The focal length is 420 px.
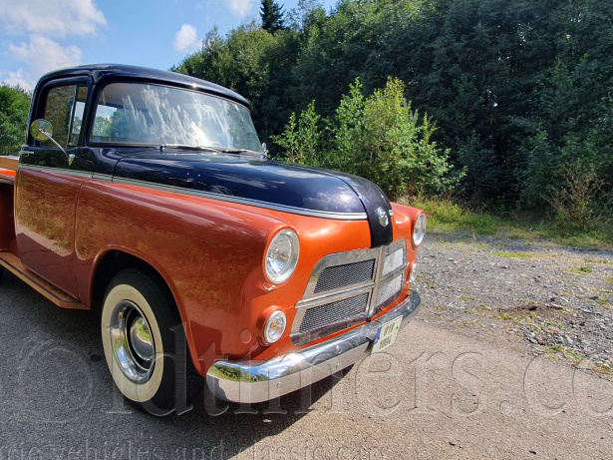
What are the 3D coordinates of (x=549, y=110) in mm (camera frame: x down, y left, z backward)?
(-3456, -6822, -13786)

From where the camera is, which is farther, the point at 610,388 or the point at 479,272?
the point at 479,272

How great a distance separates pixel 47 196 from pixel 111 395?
5.35 feet

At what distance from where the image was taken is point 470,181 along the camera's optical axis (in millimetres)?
14749

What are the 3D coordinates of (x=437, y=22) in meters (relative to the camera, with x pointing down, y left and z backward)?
(-7.92, -4.78, -17.45)

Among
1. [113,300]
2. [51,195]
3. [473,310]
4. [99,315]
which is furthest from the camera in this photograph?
[473,310]

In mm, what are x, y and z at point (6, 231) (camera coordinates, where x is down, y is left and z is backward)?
(19, 3090, -3901)

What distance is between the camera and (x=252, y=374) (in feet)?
6.08

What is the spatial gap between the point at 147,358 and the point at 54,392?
27.2 inches

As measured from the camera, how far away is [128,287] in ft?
7.49

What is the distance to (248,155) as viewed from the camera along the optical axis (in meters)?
3.54

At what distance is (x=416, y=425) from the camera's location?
2.62 m

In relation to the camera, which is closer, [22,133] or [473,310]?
[473,310]

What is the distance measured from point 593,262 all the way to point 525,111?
1011 centimetres

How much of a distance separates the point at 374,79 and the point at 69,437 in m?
19.4

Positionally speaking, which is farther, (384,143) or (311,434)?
(384,143)

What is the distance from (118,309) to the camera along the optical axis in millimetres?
2440

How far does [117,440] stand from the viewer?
213cm

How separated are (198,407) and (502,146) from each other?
15705 millimetres

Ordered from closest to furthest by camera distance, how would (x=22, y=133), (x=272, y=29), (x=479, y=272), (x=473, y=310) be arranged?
(x=473, y=310) < (x=479, y=272) < (x=22, y=133) < (x=272, y=29)

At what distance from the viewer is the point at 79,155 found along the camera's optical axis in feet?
9.51

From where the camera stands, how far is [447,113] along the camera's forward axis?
53.8 ft

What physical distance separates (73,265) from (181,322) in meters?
1.21
